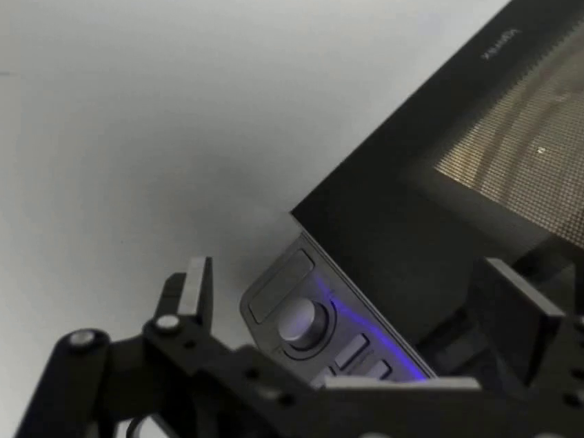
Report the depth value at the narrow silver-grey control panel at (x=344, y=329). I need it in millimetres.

Around 284 millimetres.

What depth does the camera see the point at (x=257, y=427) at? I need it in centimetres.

It's roughly 8.1 centimetres from the lens.

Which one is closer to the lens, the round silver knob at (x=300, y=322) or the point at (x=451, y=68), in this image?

Pretty sure it's the round silver knob at (x=300, y=322).

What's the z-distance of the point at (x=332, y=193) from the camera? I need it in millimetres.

The depth is 350 millimetres.

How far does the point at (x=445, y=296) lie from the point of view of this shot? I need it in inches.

That's 9.8 inches.

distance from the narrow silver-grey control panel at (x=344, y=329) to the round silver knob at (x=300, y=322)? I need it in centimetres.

Just about 2.8 centimetres.

